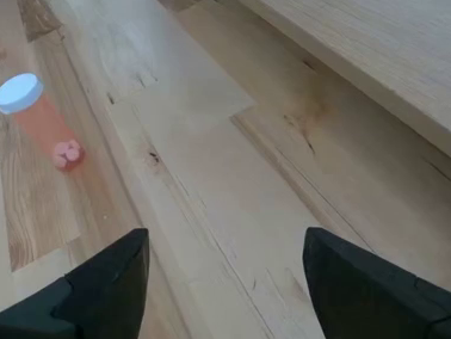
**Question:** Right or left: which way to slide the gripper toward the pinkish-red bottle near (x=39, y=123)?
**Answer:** left

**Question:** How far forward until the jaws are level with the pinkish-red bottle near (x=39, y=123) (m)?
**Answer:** 0.135 m in the pointing direction.

